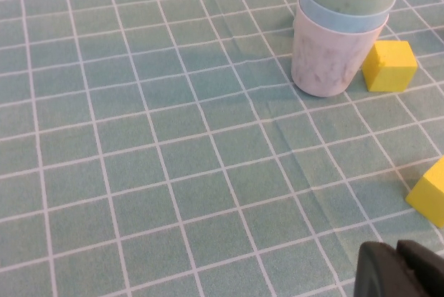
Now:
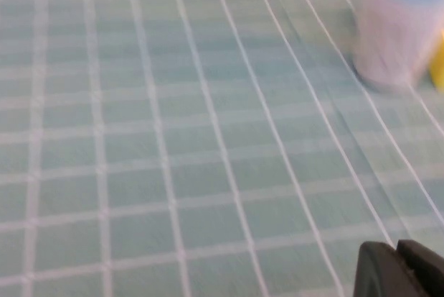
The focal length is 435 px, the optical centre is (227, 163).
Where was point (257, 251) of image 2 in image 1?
[199, 272]
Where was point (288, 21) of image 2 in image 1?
[229, 33]
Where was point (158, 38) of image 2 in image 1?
[100, 61]
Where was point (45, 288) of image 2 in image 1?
out of view
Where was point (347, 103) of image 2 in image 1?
[285, 116]
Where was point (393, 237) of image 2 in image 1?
[326, 249]
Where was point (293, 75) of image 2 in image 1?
[233, 90]
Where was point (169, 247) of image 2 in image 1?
[117, 280]
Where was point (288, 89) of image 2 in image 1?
[229, 106]
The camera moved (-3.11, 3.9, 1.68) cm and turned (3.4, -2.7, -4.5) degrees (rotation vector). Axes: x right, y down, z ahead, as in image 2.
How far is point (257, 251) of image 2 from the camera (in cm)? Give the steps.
Same point in image 1: (199, 272)
Lens distortion: small
With the camera's turn undone = (199, 272) rotated by (-3.4, 2.7, 4.5) degrees = (210, 298)
Shift in x = 210 − 257 = -47 px
Pixels from centre = 210 − 227 = -17 px
Depth = (focal length × move right − pixels from centre × move ahead) ÷ shift = (435 × (-3.11) − (-17) × 1.68) ÷ (-47) = (-1352.85 − (-28.56)) ÷ (-47) = -1324.29 ÷ (-47) = 28.2 cm
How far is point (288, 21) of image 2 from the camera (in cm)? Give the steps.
Same point in image 1: (229, 33)
Lens distortion: small
With the camera's turn undone = (229, 33) rotated by (-3.4, 2.7, 4.5) degrees = (258, 62)
Shift in y = 62 − 21 = 41 px
Pixels from centre = 62 − 163 = -101 px
Depth = (focal length × move down − pixels from centre × move ahead) ÷ shift = (435 × 3.9 − (-101) × 1.68) ÷ 41 = (1696.5 − (-169.68)) ÷ 41 = 1866.18 ÷ 41 = 45.5 cm
